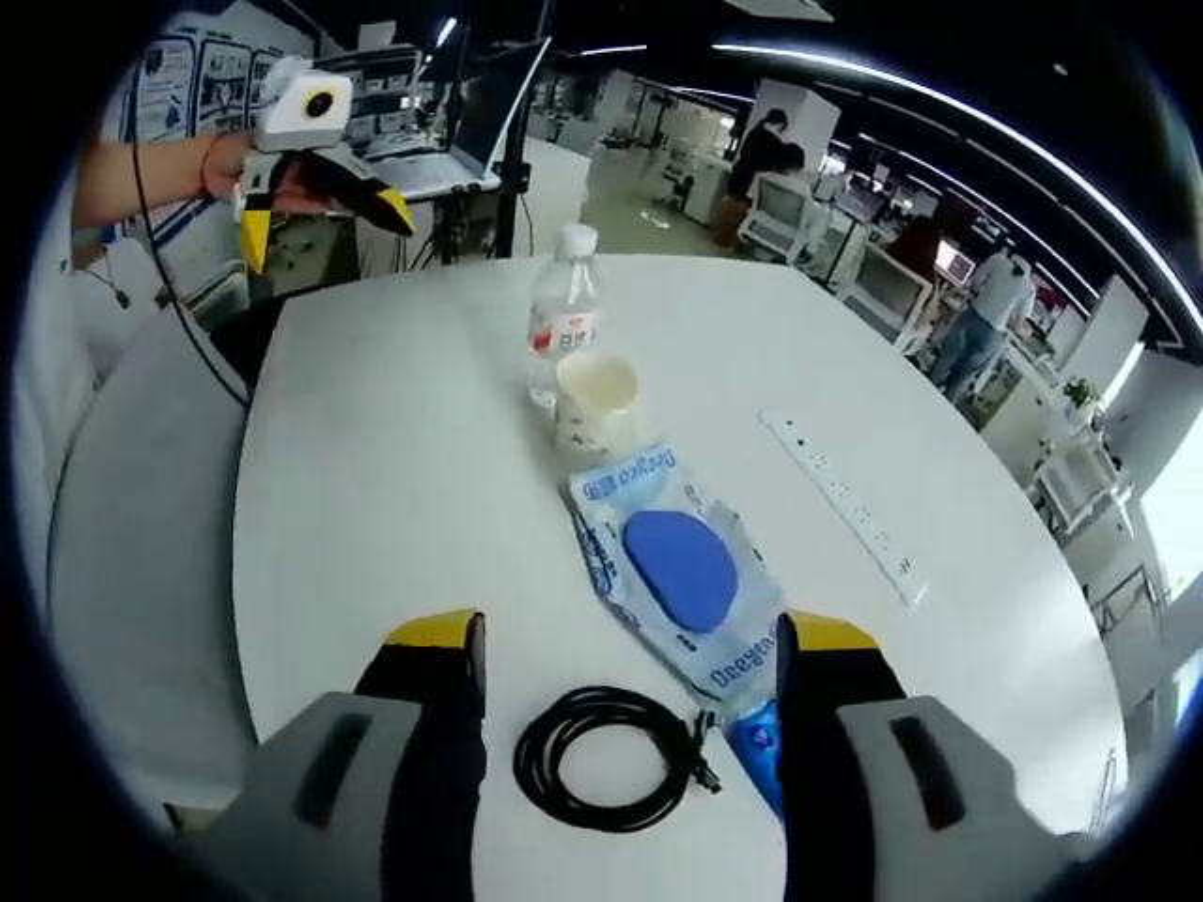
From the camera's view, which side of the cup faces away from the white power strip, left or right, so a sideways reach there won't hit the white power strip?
left
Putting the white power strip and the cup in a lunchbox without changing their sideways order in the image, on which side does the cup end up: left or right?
left
